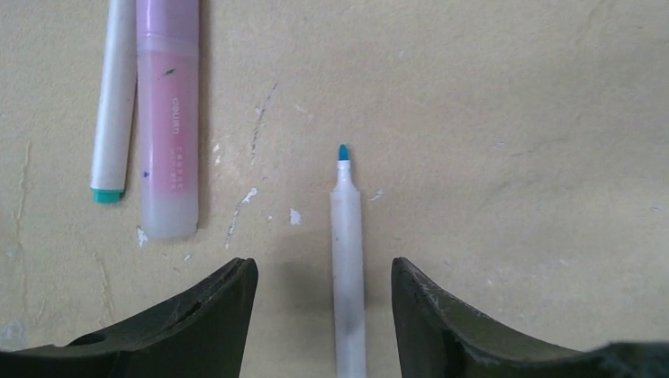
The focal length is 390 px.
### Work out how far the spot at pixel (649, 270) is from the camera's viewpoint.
16.2 cm

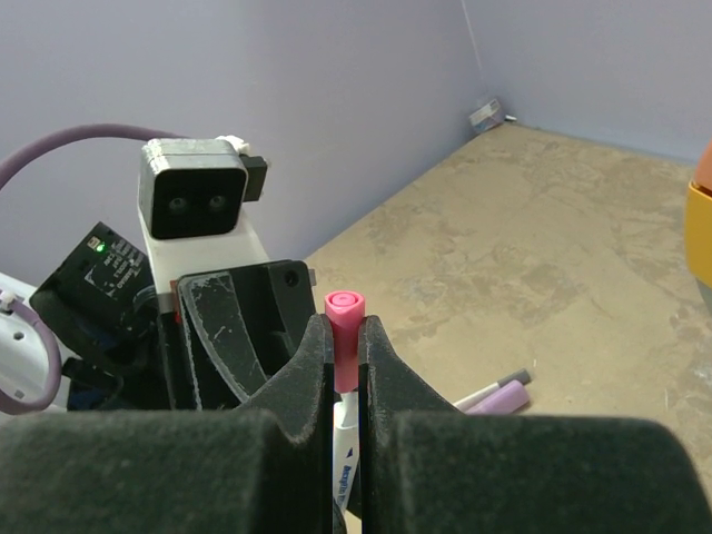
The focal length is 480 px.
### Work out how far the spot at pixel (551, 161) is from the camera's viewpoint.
71.0 cm

